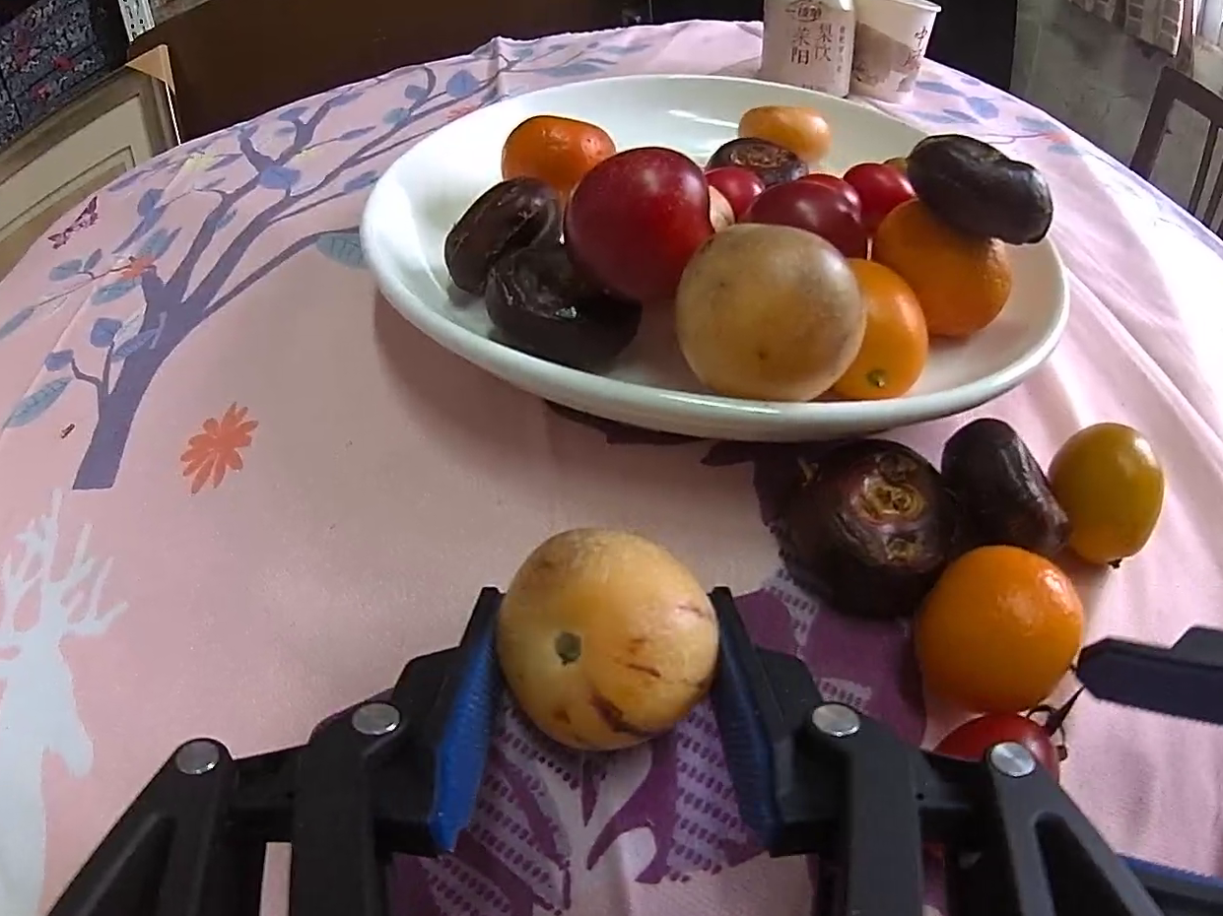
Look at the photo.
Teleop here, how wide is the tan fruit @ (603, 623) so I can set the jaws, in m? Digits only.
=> 0.038
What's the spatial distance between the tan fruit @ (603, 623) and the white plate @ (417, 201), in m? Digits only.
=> 0.178
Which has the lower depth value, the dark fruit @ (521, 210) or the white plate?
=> dark fruit
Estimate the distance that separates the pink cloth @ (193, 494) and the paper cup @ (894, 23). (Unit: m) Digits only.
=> 0.473
